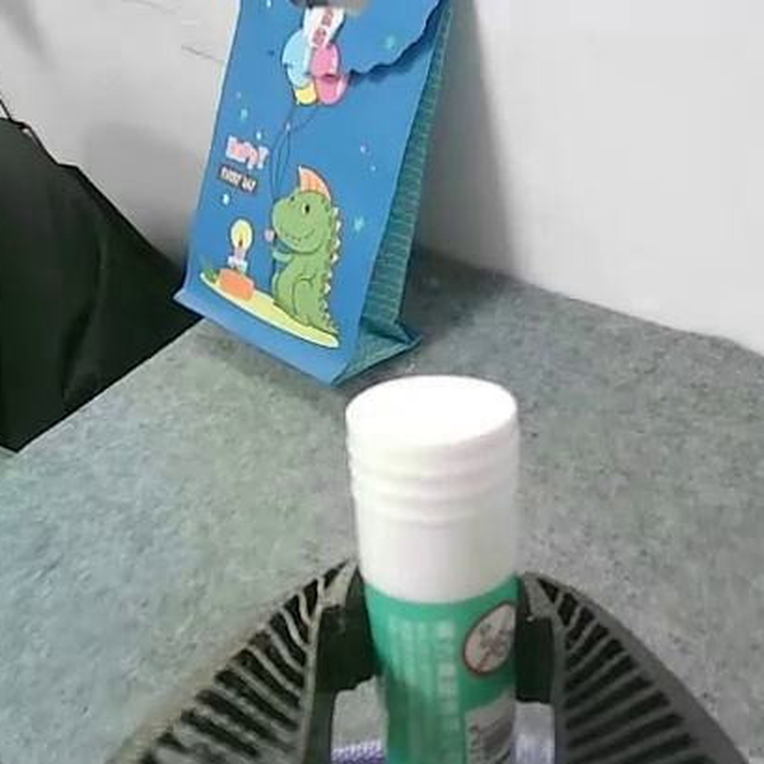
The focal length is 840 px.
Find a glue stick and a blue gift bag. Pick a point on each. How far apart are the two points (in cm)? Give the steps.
Glue stick: at (432, 439), depth: about 10.7 cm
Blue gift bag: at (312, 182), depth: about 59.6 cm
Offset in the image plane: about 22.4 cm
Depth offset = 59.6 - 10.7 = 48.9 cm
Total distance = sqrt(offset in the image plane^2 + depth offset^2) = sqrt(22.4^2 + 48.9^2) = 53.8 cm
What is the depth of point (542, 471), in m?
0.503
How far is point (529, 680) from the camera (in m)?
0.126
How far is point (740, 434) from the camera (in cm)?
48.7
